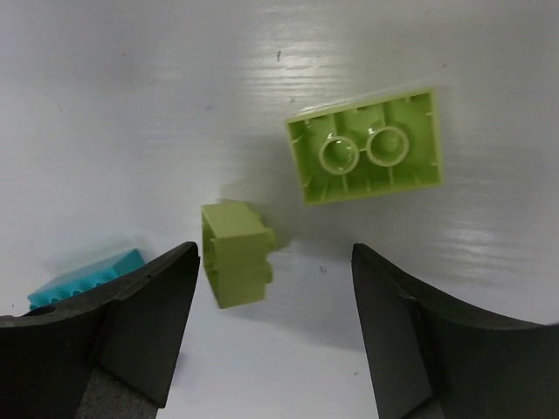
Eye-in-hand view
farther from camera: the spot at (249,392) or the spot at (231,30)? spot at (249,392)
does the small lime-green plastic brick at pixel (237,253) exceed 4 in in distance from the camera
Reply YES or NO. YES.
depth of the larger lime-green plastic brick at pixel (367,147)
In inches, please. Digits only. 4.4
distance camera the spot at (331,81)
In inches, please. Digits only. 5.0
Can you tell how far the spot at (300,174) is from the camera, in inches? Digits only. 4.7
